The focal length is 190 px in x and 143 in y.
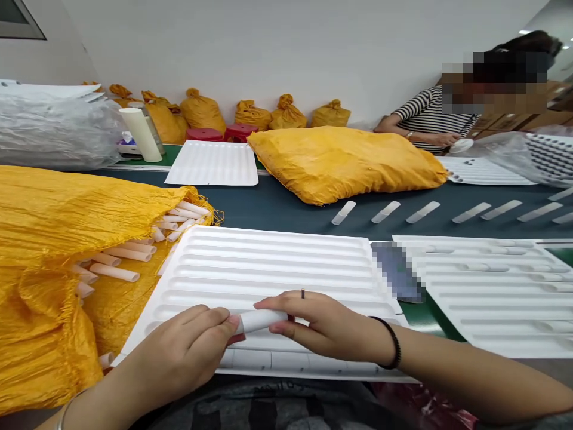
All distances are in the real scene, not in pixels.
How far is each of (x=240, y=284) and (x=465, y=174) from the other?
1.193m

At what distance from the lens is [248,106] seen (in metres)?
1.915

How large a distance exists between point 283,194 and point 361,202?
0.914 ft

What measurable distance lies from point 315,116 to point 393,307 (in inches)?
97.13

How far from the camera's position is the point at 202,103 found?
175.4cm

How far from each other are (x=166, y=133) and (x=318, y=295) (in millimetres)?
1991

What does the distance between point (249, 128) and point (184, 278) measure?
1986 mm

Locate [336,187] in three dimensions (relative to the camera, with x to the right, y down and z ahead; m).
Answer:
(0.145, -0.109, 0.593)

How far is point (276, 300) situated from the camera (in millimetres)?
213

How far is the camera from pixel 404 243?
535mm

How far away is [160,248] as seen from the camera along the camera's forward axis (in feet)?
1.271

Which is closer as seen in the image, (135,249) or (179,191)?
(135,249)

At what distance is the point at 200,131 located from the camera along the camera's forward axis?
5.059ft

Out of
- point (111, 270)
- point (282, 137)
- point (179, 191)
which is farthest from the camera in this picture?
point (282, 137)

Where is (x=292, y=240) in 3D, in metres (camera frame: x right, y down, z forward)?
(0.012, 0.080, 0.441)

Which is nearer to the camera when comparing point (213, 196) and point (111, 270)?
point (111, 270)

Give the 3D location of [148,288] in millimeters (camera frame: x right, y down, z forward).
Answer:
(-263, 186, 321)

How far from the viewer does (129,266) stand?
344mm

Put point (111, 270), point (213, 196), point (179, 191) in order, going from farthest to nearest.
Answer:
point (213, 196)
point (179, 191)
point (111, 270)

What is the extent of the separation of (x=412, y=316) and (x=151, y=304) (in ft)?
1.622

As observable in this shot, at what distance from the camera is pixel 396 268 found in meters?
0.468

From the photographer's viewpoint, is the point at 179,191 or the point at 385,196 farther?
the point at 385,196

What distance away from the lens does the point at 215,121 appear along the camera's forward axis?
1.858 m
